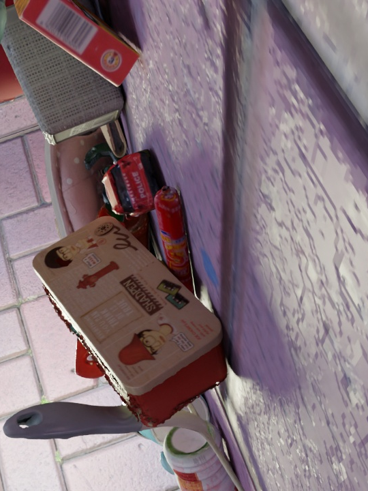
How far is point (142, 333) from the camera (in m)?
0.470
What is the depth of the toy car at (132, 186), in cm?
54.2
